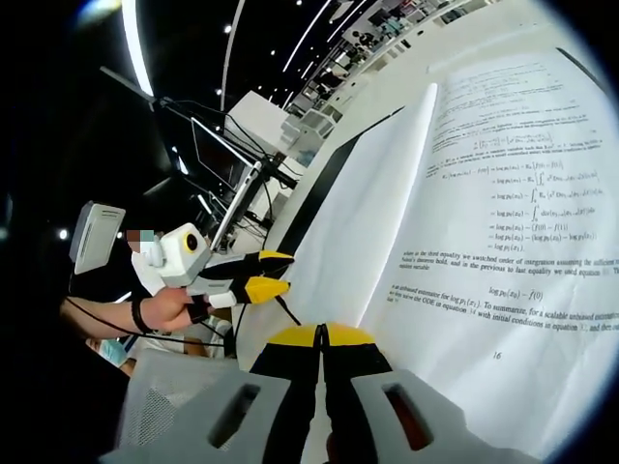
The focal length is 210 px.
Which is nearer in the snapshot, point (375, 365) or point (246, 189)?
point (375, 365)

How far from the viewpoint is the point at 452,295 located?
0.232 ft

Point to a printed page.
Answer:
(503,193)

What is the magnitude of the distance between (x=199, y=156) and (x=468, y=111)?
81.1 centimetres

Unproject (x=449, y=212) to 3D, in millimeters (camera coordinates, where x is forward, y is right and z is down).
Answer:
(94, 71, -13)

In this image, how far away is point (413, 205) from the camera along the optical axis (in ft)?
0.405

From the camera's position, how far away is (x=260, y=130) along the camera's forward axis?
3892 millimetres

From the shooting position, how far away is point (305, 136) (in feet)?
11.298

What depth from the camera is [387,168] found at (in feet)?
0.594

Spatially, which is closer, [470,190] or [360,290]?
[470,190]

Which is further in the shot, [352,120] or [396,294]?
[352,120]

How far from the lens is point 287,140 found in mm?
3910

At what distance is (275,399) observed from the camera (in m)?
0.046

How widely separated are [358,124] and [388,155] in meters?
0.272

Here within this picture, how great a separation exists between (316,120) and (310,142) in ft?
2.165

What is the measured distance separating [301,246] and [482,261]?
0.228 meters

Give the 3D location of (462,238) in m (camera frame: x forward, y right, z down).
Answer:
(0.079, 0.069, 0.001)

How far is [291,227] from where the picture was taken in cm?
37.8
